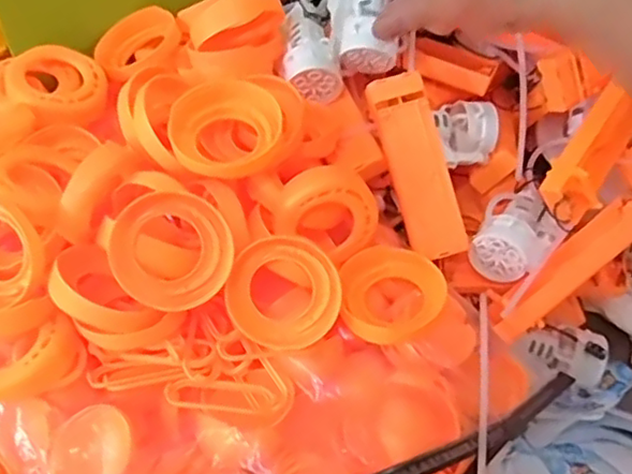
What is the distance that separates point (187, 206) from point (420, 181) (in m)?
0.135

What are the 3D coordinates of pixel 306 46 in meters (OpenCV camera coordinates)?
(-0.006, -0.112, 0.383)

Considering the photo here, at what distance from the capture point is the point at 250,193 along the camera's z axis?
348mm

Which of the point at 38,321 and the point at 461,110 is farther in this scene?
the point at 461,110

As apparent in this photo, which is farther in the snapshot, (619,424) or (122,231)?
(619,424)

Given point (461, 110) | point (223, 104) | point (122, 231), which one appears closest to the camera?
point (122, 231)

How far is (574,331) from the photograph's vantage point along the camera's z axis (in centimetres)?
37.9

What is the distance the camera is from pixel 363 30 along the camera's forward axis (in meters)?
0.375

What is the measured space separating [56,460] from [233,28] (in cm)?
25.5

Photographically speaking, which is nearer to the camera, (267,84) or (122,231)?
(122,231)

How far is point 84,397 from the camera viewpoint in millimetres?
318

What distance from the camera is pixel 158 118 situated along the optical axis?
0.336 metres

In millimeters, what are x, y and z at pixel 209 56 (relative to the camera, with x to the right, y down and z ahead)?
(-63, -106, 383)

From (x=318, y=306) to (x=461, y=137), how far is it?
0.149 meters

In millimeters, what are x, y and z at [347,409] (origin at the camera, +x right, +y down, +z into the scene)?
(16, 87, 316)

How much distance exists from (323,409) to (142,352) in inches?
3.85

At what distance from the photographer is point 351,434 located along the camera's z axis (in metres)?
0.311

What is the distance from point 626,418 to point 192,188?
0.929 feet

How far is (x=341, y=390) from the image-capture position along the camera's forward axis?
32.0 cm

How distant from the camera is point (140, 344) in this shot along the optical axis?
32.6 centimetres

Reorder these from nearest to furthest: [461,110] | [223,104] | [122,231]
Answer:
[122,231] < [223,104] < [461,110]

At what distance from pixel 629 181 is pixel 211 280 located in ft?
0.822

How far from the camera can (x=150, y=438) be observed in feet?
1.087
